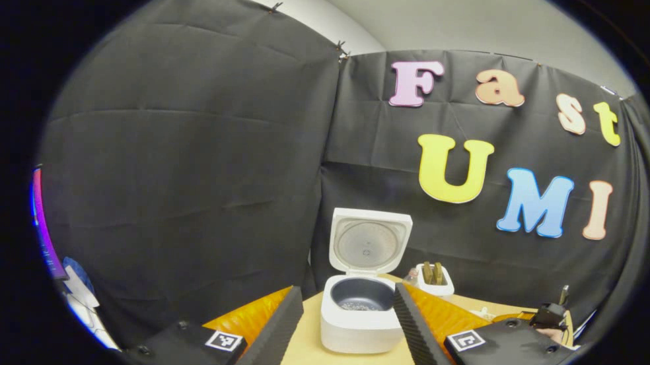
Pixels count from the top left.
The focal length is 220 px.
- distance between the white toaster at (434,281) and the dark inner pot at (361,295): 0.277 m
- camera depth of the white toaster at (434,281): 0.620 m
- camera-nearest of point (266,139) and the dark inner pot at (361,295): The dark inner pot at (361,295)
